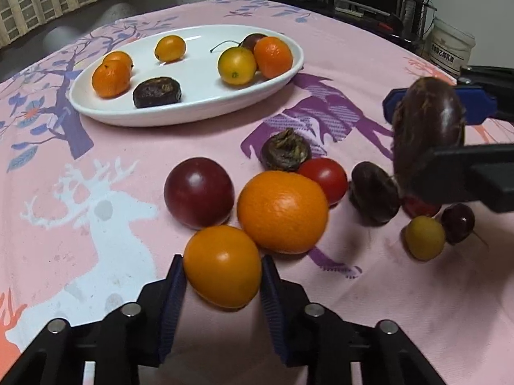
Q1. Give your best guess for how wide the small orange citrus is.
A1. It's about 1.5 inches across.

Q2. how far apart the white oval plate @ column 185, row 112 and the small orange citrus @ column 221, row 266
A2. 4.5 inches or so.

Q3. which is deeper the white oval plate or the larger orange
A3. the white oval plate

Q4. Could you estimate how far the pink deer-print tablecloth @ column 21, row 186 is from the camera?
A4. 6.9 inches or so.

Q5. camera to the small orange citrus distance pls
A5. Depth: 3.9 inches.

